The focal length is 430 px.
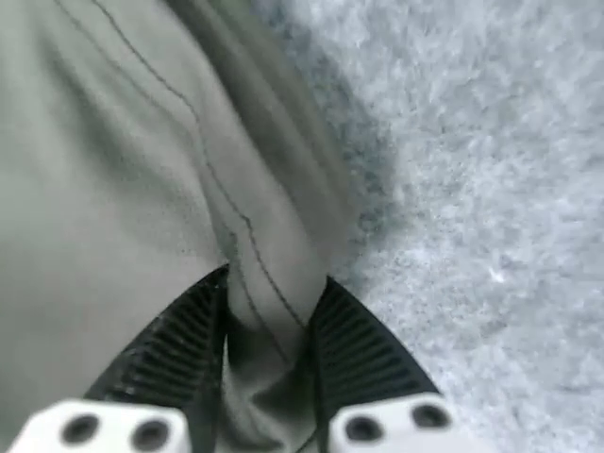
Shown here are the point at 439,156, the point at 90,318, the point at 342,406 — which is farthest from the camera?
the point at 90,318

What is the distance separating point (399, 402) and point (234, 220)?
0.060 m

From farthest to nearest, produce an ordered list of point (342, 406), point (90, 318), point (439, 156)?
point (90, 318)
point (439, 156)
point (342, 406)

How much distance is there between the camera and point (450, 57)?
0.098 metres

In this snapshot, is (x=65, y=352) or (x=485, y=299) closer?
(x=485, y=299)

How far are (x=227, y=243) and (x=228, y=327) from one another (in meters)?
0.022

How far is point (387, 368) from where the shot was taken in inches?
3.51

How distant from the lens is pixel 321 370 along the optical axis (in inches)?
3.55

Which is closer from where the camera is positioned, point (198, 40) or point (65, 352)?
point (198, 40)

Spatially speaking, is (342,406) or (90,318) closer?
(342,406)

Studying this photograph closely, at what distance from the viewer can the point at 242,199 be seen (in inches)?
4.37

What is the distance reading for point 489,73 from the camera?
0.323ft

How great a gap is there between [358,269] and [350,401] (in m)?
0.047

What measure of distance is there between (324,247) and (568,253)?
0.065 meters

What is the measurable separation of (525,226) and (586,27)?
0.048 m

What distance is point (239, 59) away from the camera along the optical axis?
10.1cm

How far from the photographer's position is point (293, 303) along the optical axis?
11.0 centimetres

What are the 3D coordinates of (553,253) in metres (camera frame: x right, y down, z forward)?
(0.068, 0.009, 0.115)

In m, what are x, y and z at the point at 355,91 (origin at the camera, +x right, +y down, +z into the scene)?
(0.014, -0.031, 0.103)

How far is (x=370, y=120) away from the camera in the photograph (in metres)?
0.105

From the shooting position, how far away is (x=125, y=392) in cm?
8.1

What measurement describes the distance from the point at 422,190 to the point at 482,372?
6.4 centimetres

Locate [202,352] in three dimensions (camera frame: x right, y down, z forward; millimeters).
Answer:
(-20, 29, 93)
